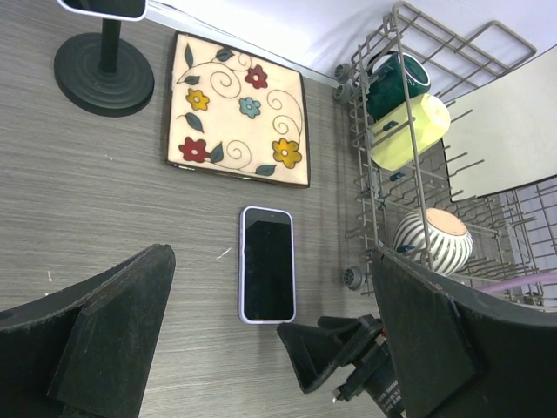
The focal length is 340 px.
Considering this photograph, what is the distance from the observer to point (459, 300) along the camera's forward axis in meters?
0.086

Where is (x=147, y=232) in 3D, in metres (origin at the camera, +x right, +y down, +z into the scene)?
(-0.152, 0.024, 0.393)

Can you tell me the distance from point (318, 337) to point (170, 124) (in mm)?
305

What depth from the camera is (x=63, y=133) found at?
1.252ft

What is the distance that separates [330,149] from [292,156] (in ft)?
0.307

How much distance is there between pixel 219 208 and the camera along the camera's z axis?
446 millimetres

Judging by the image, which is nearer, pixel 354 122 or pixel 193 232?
pixel 193 232

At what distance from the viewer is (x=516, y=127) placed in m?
0.561

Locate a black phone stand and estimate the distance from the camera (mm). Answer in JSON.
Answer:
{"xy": [103, 63], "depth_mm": 395}

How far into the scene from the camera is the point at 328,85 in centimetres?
62.1

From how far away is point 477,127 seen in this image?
2.009ft

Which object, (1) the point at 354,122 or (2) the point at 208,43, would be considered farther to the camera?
(1) the point at 354,122

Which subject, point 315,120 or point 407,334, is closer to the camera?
point 407,334

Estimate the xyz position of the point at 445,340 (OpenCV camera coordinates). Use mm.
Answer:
(42, 33, 86)

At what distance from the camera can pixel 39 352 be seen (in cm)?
6.3

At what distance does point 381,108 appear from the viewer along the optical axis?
54.3cm

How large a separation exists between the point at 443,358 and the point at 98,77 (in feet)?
1.477

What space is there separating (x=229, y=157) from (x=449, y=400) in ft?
1.342
